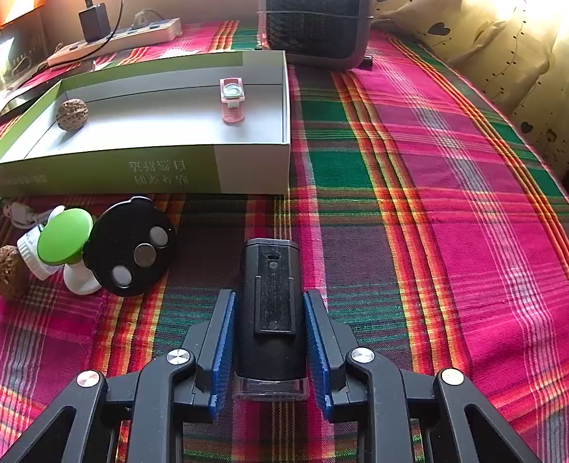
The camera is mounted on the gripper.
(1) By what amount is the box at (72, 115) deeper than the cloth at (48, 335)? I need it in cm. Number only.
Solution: 9.0
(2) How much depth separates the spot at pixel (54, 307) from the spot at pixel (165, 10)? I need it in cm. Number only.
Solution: 33.2
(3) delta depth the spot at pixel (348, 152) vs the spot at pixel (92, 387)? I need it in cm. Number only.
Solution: 13.8
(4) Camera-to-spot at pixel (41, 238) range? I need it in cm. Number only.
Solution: 11.0
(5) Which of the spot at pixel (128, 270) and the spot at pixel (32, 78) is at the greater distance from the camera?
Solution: spot at pixel (32, 78)
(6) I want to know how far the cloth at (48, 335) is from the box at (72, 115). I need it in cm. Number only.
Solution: 19.0
